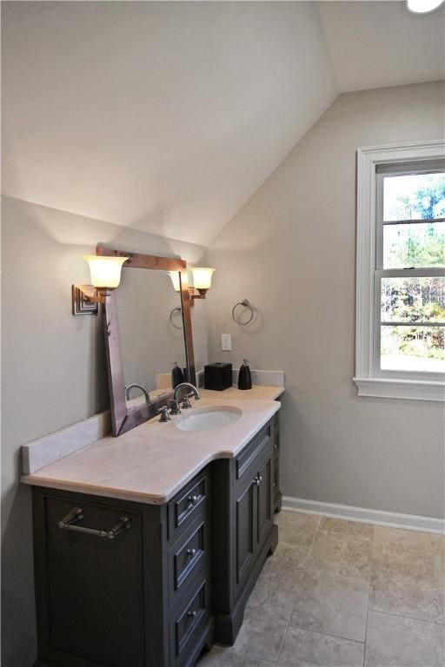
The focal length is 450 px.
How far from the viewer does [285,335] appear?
3.07 m

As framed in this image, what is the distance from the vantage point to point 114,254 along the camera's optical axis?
2133 mm

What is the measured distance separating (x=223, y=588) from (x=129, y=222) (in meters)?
1.73

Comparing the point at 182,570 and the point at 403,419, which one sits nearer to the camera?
the point at 182,570

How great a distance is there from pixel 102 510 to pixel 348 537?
1805 millimetres

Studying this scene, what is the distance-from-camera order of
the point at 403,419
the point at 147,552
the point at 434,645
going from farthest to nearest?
the point at 403,419
the point at 434,645
the point at 147,552

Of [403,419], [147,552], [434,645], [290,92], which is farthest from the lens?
[403,419]

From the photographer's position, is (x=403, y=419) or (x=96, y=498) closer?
(x=96, y=498)

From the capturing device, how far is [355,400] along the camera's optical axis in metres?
2.94

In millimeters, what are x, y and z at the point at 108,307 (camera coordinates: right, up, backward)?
(-520, 121, -2068)

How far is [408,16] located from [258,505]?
242cm

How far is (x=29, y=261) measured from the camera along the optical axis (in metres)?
1.64

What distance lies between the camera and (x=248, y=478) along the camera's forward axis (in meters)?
2.18

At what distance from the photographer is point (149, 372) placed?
2.42 meters

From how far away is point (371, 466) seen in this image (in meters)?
2.94

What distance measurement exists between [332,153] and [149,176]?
1.38m

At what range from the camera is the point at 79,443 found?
1.89m

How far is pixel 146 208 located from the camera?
2268mm

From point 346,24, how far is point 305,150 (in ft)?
2.77

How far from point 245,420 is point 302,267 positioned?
1.19m

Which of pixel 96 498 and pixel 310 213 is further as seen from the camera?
pixel 310 213

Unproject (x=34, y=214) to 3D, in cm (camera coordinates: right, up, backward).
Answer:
(-69, 44, -167)

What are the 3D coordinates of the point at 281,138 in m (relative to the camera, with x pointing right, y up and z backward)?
(0.35, 1.18, -2.74)
